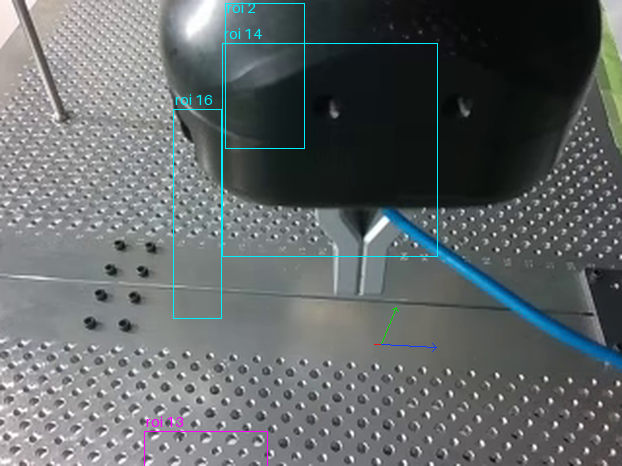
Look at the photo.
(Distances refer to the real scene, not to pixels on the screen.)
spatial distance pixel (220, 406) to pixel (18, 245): 0.269 metres
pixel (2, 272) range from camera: 0.553 metres
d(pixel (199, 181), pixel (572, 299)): 0.393 metres
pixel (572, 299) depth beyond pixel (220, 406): 0.076 metres
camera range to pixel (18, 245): 0.575 metres
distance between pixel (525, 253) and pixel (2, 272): 0.498 metres
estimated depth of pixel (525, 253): 0.579 metres
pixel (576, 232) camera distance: 0.598 metres
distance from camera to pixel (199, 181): 0.641 metres
